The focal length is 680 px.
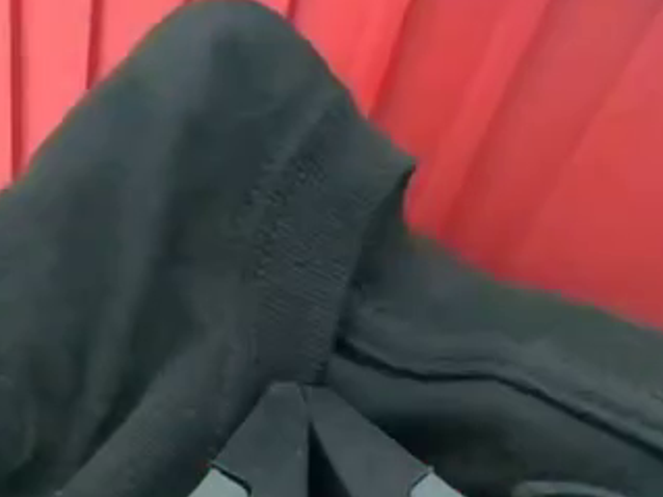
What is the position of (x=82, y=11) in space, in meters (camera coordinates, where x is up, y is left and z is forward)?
(0.077, 0.081, 0.215)

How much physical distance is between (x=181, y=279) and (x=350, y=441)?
7.1cm

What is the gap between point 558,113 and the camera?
190 mm

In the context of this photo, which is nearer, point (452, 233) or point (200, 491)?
point (200, 491)

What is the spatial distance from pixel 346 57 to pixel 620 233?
0.301 feet

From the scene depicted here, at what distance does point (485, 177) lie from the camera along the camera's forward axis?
8.07 inches

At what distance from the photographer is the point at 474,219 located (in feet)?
0.700

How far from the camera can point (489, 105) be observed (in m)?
0.194

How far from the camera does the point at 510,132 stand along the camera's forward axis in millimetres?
196

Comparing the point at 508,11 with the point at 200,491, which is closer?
the point at 200,491

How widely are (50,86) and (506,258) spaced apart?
0.167 meters

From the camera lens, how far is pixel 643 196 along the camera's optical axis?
195 mm

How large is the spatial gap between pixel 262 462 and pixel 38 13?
0.203 metres

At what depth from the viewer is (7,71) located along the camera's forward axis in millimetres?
236

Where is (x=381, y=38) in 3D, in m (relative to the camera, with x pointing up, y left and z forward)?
(0.057, -0.013, 0.193)

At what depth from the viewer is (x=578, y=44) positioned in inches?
7.07

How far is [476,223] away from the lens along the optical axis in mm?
213

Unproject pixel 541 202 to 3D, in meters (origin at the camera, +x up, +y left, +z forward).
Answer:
(0.013, -0.059, 0.205)

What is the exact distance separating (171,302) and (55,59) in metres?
0.134

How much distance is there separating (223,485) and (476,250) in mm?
162
